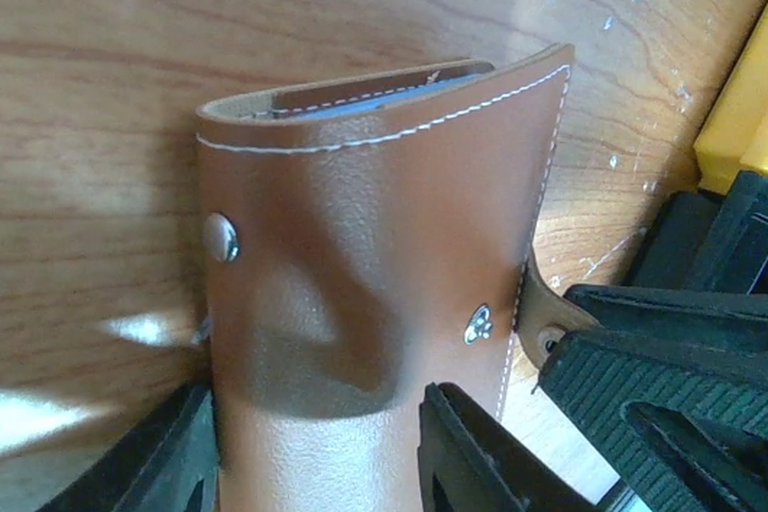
The brown cover near column 384, row 220 — how much sideways and how much up or down to line up? Report lengths in m.
Just 0.009 metres right and 0.038 metres up.
Depth reading at the brown cover near column 384, row 220? Report lengths in m.
It's about 0.077 metres away.
